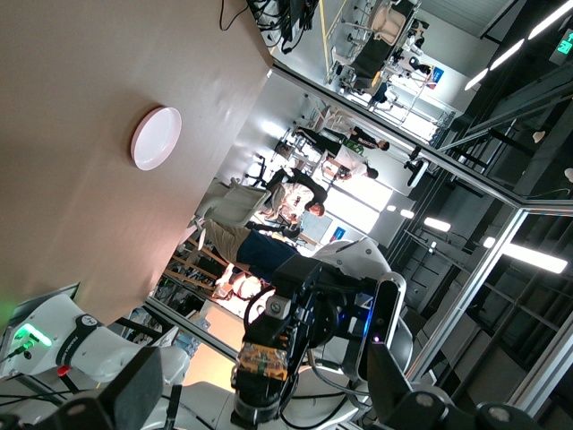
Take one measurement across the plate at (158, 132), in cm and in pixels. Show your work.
Real size: about 18.2 cm
Opposite edges: (140, 168), (170, 107)
Size in the image = sqrt((170 - 140)^2 + (168 - 107)^2) = 68 px
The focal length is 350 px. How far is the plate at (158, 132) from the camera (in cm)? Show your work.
Distance = focal length * real size / size in the image = 350 * 18.2 / 68 = 93.7 cm
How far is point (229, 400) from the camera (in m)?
0.822
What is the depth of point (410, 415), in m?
0.097
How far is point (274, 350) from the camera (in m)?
0.340
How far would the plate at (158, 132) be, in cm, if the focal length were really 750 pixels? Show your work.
Distance = focal length * real size / size in the image = 750 * 18.2 / 68 = 200.7 cm
